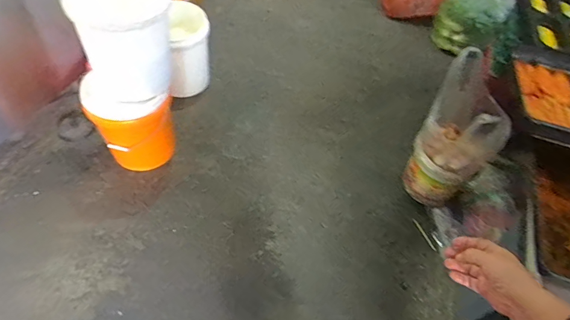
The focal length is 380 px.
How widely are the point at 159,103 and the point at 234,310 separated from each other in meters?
0.82

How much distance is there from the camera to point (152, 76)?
140.6cm

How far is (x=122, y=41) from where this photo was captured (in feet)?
4.28

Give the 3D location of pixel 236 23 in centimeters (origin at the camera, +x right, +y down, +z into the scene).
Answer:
(-28.4, -80.0, 225.2)

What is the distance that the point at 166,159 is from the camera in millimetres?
1650

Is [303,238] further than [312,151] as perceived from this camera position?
No

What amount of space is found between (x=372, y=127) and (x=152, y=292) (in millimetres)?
1362

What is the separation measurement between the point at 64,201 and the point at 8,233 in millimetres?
214

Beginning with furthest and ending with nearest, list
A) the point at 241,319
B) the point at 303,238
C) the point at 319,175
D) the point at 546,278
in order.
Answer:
1. the point at 319,175
2. the point at 303,238
3. the point at 241,319
4. the point at 546,278

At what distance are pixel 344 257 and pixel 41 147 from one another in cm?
138.5

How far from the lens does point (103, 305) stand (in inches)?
52.16

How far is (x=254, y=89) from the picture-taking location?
84.05 inches

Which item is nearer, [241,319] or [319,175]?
[241,319]

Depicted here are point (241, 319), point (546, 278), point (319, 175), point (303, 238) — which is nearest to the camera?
point (546, 278)

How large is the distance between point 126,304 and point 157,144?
0.62m

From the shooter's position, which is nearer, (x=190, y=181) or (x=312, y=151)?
(x=190, y=181)

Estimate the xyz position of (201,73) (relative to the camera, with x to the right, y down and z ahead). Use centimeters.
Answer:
(-40.1, -41.9, 184.7)

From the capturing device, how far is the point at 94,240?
1.46 m

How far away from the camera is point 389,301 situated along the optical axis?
1.43 m

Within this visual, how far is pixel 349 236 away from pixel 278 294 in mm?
366

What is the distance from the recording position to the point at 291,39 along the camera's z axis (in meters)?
2.15

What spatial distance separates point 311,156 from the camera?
70.60 inches

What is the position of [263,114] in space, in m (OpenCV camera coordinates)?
(-0.116, -0.247, 2.087)
